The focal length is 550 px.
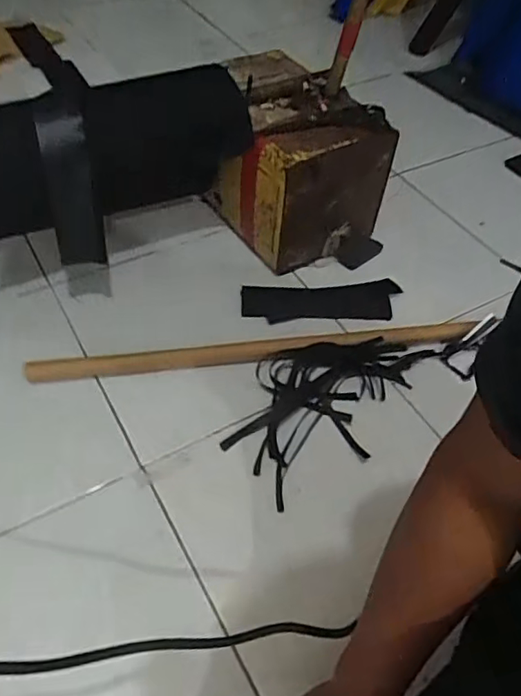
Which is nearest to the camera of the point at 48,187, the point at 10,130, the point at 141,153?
the point at 10,130

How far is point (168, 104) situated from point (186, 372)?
42.0cm

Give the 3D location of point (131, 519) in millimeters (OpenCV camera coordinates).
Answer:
(-167, 222, 717)

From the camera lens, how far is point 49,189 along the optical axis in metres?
1.09

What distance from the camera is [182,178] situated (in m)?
1.14

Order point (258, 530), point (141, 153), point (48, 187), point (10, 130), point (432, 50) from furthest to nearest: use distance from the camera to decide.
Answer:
1. point (432, 50)
2. point (48, 187)
3. point (141, 153)
4. point (10, 130)
5. point (258, 530)

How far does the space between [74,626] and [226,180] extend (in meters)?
0.70

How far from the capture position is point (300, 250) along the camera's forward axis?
3.259 ft

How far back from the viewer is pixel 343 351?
880 millimetres

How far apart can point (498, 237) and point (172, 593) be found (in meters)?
0.96

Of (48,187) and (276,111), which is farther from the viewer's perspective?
(48,187)

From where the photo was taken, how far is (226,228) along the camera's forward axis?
42.81 inches

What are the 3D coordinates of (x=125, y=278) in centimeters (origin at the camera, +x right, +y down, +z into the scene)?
(-24.8, -12.7, 101.4)

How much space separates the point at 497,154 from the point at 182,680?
1259 millimetres

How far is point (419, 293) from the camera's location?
3.397 feet

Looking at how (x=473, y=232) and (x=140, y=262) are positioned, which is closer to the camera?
(x=140, y=262)

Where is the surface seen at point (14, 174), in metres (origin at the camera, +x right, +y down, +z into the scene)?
(-0.457, -0.322, 1.025)

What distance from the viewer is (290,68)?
3.272 ft

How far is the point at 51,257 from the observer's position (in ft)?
3.25

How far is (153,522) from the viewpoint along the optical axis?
0.71 m

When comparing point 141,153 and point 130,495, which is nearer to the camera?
point 130,495

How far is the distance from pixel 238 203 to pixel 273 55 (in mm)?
272

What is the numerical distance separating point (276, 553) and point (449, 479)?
0.33m
